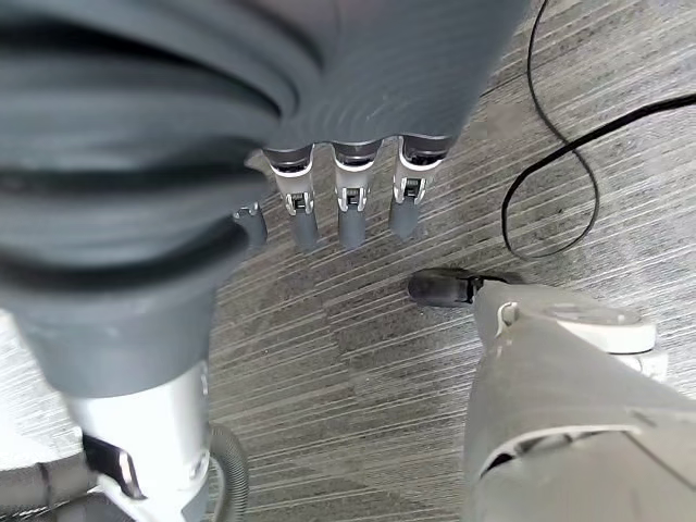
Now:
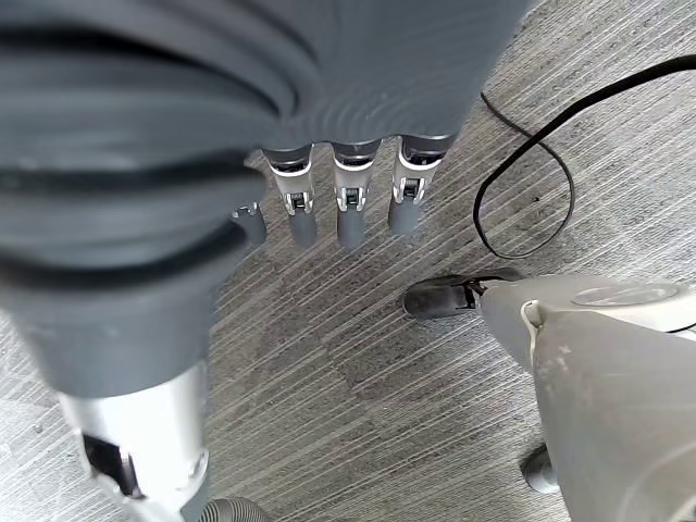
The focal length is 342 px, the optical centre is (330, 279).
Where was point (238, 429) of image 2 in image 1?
[232, 369]
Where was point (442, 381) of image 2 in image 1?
[426, 365]
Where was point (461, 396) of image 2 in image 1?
[441, 383]
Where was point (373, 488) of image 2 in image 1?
[340, 448]
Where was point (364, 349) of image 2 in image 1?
[361, 321]
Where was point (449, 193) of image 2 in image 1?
[478, 187]
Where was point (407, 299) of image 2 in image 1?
[411, 283]
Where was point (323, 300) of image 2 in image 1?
[333, 267]
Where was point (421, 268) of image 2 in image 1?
[431, 256]
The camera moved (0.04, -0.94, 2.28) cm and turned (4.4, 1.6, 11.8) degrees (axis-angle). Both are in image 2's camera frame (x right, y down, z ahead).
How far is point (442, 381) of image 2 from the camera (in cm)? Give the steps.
Match in image 1: (426, 365)
Lens distortion: small
With the camera's turn undone = (426, 365) rotated by (-4.4, -1.6, -11.8) degrees = (436, 372)
Shift in y = 372 − 381 = -9 px, too small to triangulate
Estimated depth ≈ 58.2 cm
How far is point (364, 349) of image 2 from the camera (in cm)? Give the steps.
Match in image 1: (361, 321)
Lens distortion: small
With the camera's turn undone = (361, 321) rotated by (-4.4, -1.6, -11.8) degrees = (362, 341)
Shift in y = 341 − 349 = -8 px, too small to triangulate
Estimated depth ≈ 60.1 cm
